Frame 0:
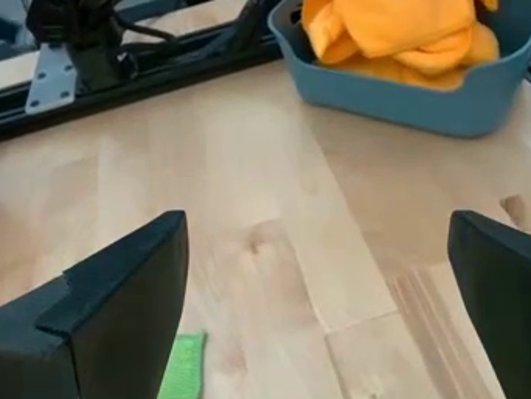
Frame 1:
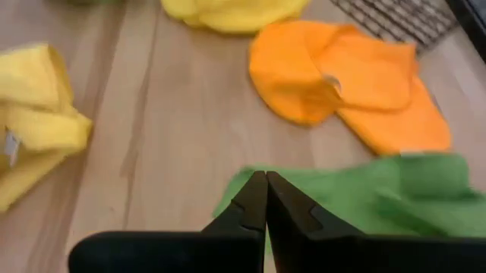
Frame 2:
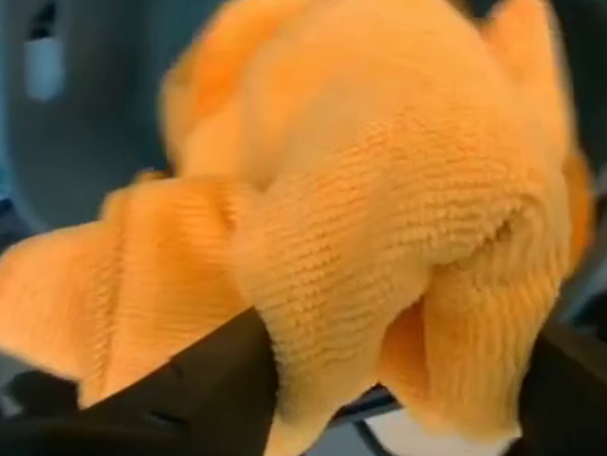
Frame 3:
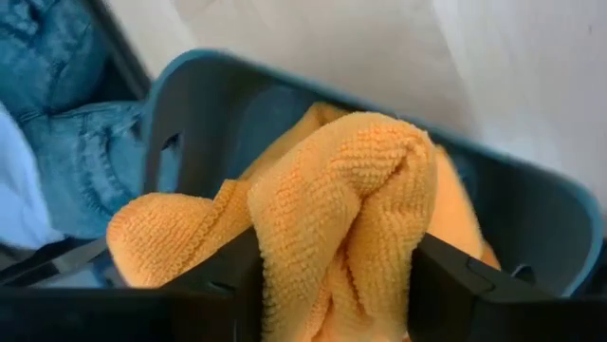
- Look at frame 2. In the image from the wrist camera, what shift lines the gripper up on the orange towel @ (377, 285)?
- Left by 6mm, then up by 19mm.
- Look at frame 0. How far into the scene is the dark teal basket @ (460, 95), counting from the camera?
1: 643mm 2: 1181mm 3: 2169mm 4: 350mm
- 4
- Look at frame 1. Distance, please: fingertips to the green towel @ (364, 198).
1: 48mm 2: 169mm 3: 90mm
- 2
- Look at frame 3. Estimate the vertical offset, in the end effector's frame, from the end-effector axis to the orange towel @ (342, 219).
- Up by 18mm.
